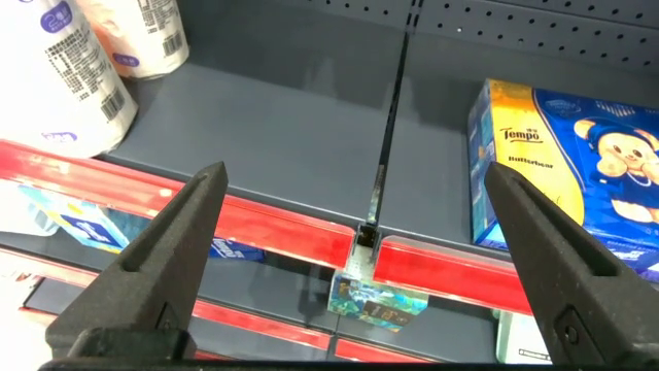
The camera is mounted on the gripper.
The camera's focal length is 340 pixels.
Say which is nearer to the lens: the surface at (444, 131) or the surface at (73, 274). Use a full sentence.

When the surface at (444, 131) and the surface at (73, 274) are compared by distance to the camera, the closer is the surface at (444, 131).

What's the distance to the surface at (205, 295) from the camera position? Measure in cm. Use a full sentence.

The camera is separated from the surface at (205, 295) by 63.7 centimeters.

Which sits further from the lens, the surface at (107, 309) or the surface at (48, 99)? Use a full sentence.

Between the surface at (48, 99) and the surface at (107, 309), the object deeper in the scene is the surface at (48, 99).

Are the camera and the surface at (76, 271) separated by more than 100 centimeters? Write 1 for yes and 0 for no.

0

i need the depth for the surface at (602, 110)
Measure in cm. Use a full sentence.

From the lens, the surface at (602, 110) is about 29.3 centimeters away.

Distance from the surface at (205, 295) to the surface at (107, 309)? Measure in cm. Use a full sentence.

The segment joining the surface at (107, 309) and the surface at (205, 295) has a length of 62.8 centimeters.

